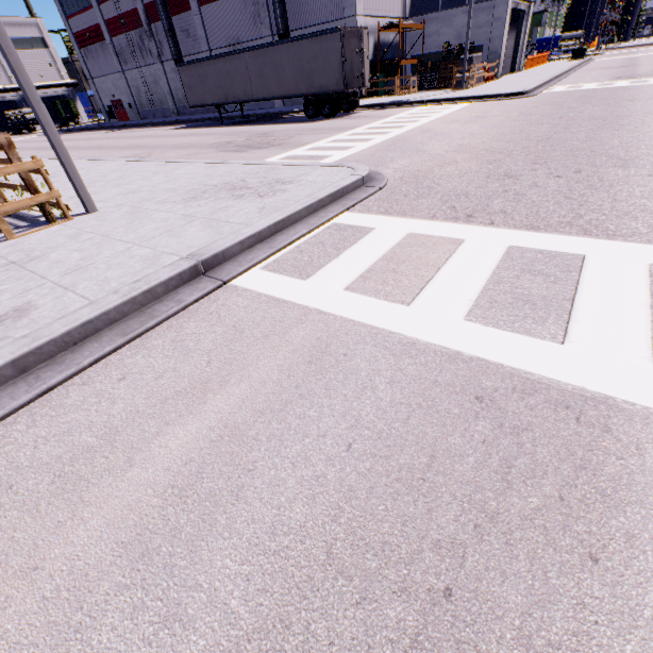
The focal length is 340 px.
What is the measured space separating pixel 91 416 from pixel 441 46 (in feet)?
121

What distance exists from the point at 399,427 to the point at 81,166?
16.8 metres

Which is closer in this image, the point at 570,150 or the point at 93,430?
the point at 93,430

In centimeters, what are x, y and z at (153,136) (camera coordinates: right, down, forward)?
(-1214, -1334, 2415)

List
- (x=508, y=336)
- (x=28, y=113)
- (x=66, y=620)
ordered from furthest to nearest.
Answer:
1. (x=28, y=113)
2. (x=508, y=336)
3. (x=66, y=620)

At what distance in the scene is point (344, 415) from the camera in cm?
254

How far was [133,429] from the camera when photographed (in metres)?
2.68

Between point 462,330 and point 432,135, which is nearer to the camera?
point 462,330

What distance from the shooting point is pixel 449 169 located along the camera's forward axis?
7853 mm

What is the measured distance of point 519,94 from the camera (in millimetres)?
17766

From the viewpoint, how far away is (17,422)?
289 centimetres

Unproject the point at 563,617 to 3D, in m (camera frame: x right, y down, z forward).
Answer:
(1.05, 1.29, 1.49)

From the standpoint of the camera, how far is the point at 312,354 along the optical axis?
3.14 metres

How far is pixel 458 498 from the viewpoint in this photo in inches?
77.1

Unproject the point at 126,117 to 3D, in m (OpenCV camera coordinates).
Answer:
(-26.39, -27.51, 45.30)

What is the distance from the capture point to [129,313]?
13.0 ft

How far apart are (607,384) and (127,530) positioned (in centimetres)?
338

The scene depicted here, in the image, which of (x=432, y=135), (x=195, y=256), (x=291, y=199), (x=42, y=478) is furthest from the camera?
(x=432, y=135)

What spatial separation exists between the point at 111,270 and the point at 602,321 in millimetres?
5665

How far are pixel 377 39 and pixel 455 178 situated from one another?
27.3m

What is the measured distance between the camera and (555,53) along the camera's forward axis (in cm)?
6580

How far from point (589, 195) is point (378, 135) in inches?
371

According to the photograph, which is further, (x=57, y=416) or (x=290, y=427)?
(x=57, y=416)
